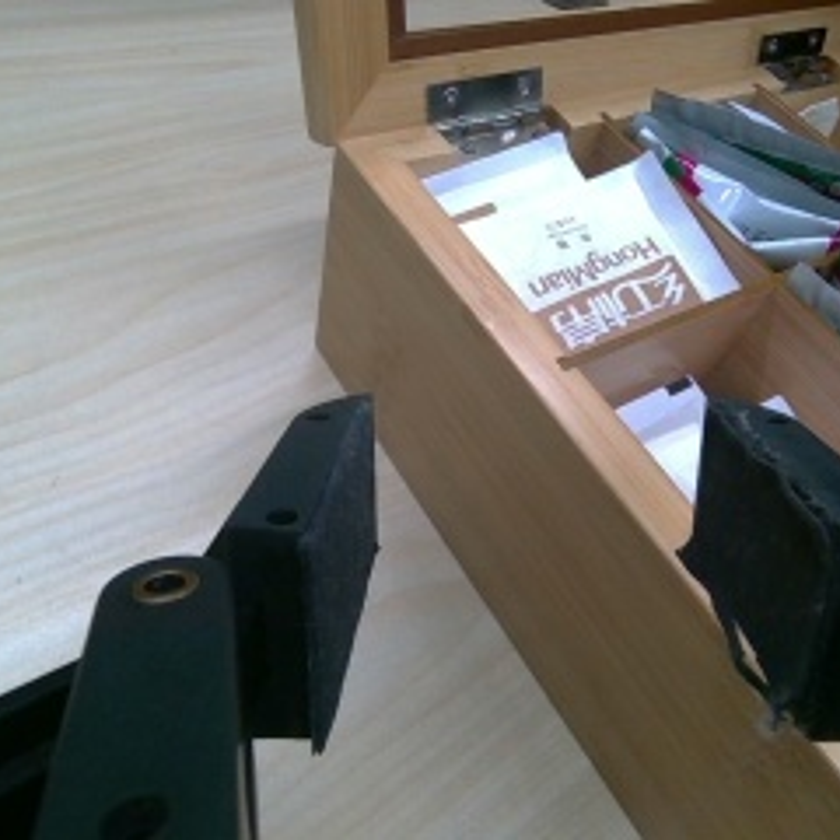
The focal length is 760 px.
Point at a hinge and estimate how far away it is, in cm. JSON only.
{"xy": [484, 110], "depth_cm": 20.2}
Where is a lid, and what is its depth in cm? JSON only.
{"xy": [386, 47], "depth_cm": 18.0}
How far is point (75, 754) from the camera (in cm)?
5.1
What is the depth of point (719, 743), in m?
0.14
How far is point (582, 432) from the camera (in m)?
0.14
